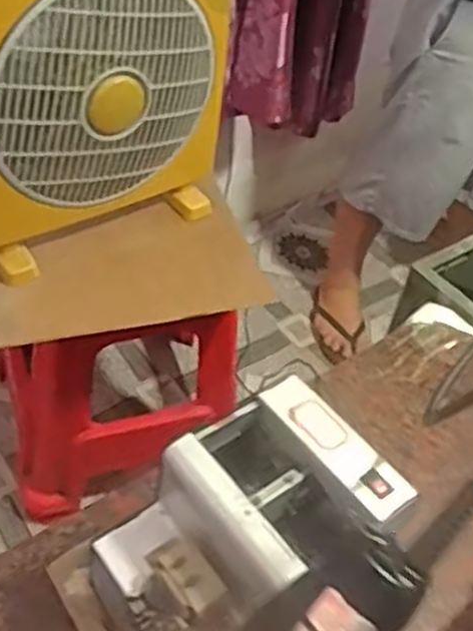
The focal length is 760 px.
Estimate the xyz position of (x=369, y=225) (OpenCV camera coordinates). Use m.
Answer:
(0.299, -0.207, 1.708)

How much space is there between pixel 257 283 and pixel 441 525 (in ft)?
1.589

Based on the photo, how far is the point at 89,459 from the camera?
4.224 ft

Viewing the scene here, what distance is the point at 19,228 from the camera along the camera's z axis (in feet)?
3.353

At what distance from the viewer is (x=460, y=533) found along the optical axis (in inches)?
26.87

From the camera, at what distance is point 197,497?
51.0cm

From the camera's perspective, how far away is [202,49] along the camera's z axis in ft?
3.280

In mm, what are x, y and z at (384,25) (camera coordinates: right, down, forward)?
(382, -751, 1894)

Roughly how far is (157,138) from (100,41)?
188mm

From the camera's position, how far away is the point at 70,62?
880mm

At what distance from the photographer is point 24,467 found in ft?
4.552

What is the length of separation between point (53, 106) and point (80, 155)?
3.46 inches

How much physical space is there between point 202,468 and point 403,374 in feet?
1.164

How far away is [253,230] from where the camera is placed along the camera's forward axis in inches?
82.18

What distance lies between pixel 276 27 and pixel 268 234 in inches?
29.92

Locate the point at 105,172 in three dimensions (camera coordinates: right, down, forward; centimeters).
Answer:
(-18.1, -19.9, 102.5)

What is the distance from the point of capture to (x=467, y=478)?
2.371 ft

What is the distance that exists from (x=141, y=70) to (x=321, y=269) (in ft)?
3.851
